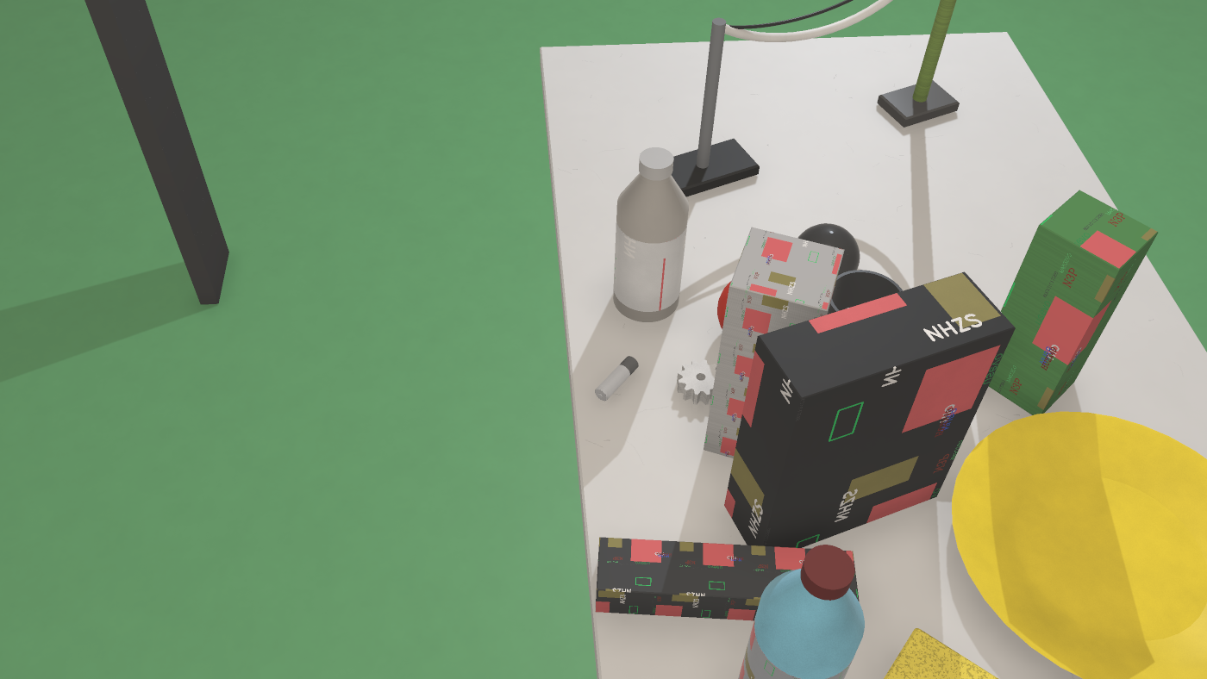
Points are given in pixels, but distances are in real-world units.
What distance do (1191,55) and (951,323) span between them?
2741 mm

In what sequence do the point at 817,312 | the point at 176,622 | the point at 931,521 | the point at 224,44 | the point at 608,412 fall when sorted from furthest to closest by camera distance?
the point at 224,44, the point at 176,622, the point at 608,412, the point at 931,521, the point at 817,312

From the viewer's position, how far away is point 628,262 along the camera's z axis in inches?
38.56

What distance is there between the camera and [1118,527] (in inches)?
34.73

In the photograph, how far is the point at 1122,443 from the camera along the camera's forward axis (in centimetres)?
92.7

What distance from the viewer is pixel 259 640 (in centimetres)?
174.3

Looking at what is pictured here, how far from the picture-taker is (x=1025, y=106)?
1282mm

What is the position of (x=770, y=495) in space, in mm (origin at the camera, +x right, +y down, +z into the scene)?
(125, 117, 791)

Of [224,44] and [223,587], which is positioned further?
[224,44]

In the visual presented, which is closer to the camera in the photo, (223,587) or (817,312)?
(817,312)

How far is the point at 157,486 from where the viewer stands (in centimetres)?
193.8

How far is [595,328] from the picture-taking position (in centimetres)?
102.4

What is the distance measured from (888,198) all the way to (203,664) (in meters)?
1.30

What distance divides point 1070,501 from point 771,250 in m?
0.35

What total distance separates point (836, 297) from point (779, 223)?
18.3cm

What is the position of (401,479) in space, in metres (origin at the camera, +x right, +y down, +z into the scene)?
(-0.375, 0.260, 1.960)

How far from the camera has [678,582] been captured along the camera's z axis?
2.635 feet
